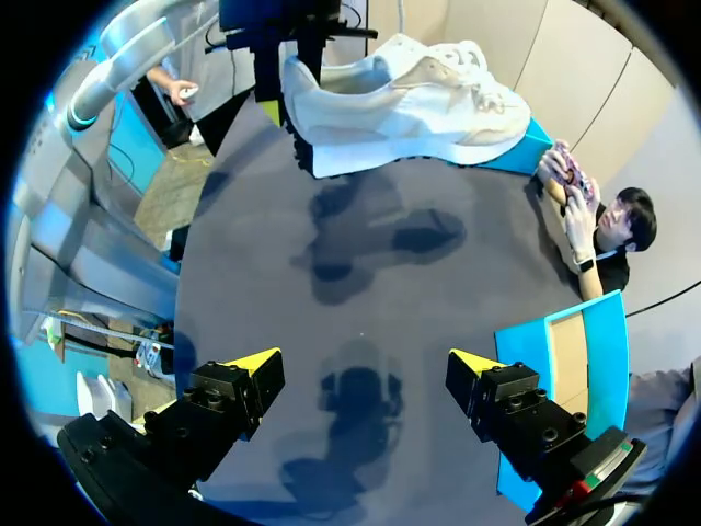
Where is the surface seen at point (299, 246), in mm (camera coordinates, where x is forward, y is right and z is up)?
(423, -125, 45)

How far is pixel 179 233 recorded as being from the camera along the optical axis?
86.0 centimetres

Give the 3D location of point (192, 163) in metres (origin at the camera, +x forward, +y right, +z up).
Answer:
(1.534, -1.622, 0.989)

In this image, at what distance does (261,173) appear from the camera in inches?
19.31

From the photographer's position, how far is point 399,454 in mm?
296

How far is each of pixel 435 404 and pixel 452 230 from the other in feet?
1.093

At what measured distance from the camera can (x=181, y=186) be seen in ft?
4.737

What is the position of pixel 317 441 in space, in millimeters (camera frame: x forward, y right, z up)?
(302, -81, -287)

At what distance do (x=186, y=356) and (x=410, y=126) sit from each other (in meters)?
0.525

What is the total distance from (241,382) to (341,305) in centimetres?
31.8

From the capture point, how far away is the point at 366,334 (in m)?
0.370

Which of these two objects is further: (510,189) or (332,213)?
(510,189)

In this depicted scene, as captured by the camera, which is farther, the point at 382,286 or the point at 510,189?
the point at 510,189

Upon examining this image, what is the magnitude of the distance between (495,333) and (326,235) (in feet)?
1.209

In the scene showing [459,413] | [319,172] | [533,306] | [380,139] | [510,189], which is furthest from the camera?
[510,189]

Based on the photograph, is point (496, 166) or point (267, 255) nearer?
point (267, 255)

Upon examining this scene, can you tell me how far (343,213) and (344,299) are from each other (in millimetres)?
174

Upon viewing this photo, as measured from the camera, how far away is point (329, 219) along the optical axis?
0.444 m

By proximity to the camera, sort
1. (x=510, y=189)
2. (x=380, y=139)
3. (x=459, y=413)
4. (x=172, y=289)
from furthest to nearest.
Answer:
(x=172, y=289) > (x=510, y=189) > (x=459, y=413) > (x=380, y=139)

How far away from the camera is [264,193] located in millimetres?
468

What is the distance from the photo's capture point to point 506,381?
2.63 inches

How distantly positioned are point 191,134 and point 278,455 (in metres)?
2.780

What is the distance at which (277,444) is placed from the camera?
29.4cm
